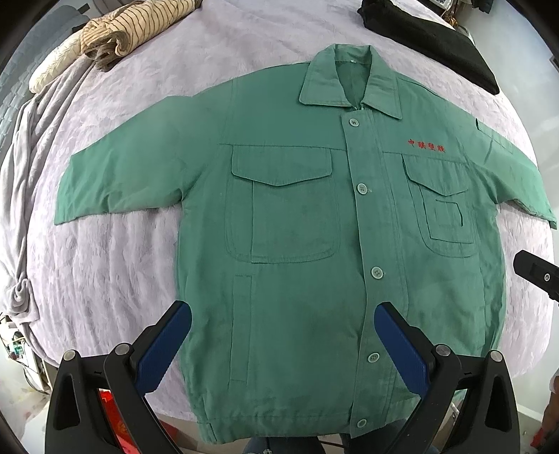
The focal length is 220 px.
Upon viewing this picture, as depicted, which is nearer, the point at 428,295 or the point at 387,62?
the point at 428,295

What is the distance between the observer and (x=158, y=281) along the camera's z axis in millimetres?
279

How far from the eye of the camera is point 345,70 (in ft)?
1.038

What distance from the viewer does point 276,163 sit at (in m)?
0.289

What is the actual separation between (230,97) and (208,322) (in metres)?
0.364

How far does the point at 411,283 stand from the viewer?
0.750ft

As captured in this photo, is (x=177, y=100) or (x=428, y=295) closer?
(x=428, y=295)

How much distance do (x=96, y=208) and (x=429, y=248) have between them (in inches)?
21.97

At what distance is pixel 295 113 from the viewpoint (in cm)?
30.8

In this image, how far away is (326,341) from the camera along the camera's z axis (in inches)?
8.67

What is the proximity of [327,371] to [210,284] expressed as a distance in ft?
0.579

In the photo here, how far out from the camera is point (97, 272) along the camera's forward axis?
0.283 metres

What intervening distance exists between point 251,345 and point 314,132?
29.9cm

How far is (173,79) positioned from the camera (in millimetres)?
375

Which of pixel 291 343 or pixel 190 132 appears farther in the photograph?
pixel 190 132

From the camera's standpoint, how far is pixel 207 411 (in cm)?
19.9

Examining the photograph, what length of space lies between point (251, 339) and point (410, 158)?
0.329 metres

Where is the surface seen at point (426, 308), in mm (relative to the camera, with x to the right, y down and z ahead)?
(187, 102, 217)

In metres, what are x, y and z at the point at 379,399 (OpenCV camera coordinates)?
(0.127, 0.215, 0.188)

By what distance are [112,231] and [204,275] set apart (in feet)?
0.713

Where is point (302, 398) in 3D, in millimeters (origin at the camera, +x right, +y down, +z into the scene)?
(29, 208, 203)
